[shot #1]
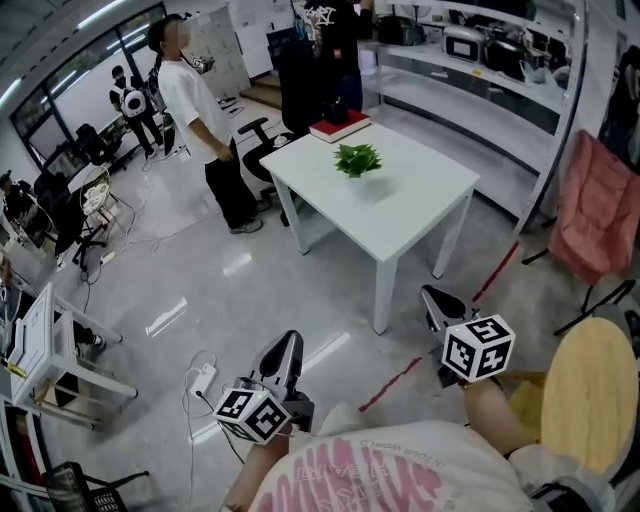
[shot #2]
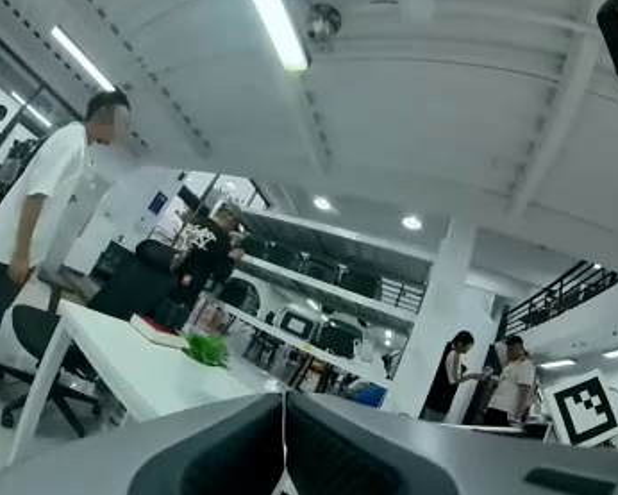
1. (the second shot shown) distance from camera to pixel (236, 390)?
0.94 meters.
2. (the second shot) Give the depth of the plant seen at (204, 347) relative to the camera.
Depth: 0.66 meters.
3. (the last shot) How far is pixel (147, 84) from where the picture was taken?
It's about 3.00 meters away.
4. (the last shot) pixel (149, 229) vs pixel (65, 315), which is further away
Pixel (149, 229) is the more distant one.
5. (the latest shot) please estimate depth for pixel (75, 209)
Estimated at 3.64 meters.
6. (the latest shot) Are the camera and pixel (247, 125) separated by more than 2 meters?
yep
